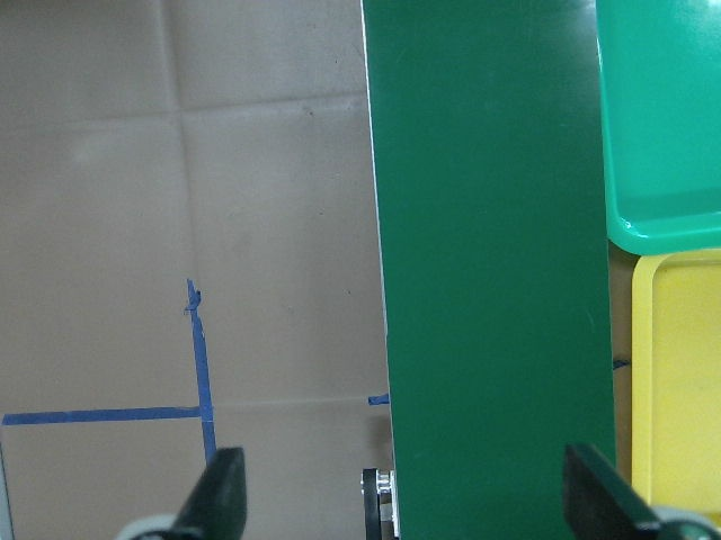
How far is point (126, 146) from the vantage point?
1.406ft

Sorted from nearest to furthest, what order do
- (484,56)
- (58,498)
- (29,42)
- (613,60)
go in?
1. (484,56)
2. (613,60)
3. (29,42)
4. (58,498)

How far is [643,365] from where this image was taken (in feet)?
1.26

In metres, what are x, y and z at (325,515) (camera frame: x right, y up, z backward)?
(-0.036, -0.211, -0.440)

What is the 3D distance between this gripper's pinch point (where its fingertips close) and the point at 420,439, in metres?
0.20

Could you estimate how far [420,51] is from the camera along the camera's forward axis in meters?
0.33

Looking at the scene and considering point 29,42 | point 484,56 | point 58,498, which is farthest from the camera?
point 58,498

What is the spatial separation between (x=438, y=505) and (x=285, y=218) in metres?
0.24

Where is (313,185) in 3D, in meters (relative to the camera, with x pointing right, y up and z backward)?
(-0.043, 0.066, -0.419)

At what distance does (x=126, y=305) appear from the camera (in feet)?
1.44

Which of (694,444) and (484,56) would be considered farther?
(694,444)

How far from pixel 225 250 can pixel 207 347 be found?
0.08m

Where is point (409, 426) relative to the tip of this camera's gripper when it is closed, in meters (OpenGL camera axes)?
(0.018, -0.049, -0.194)

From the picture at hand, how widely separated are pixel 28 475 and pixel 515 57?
0.52m

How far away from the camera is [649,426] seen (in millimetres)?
387

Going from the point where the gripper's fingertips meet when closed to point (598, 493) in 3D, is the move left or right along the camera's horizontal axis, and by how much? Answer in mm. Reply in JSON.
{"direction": "right", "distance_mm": 44}

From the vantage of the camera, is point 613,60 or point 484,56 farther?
point 613,60

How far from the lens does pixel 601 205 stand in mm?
335

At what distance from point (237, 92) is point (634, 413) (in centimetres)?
39.4

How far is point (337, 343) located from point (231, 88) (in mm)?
224

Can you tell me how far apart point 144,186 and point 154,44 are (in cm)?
11.5

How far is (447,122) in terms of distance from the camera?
336mm

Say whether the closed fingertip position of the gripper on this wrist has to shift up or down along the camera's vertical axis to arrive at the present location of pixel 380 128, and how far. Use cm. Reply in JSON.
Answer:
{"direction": "up", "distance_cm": 15.0}

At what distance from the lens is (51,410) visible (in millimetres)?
451

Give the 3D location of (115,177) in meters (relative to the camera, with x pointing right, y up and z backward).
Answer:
(-0.209, 0.074, -0.431)

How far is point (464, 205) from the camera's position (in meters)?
0.34

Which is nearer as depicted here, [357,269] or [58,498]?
[357,269]
